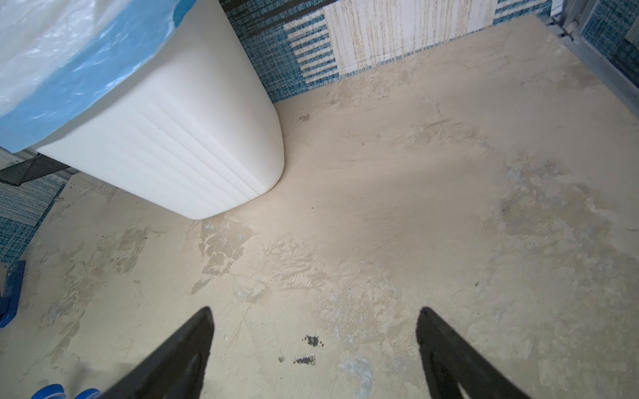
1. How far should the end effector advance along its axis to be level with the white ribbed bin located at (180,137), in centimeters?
Estimated 16.7 centimeters.
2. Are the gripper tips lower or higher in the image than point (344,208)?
The gripper tips are lower in the image.
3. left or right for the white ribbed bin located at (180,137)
Left, as far as I can tell.
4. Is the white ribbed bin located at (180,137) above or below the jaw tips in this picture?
In the picture, the white ribbed bin located at (180,137) is above the jaw tips.
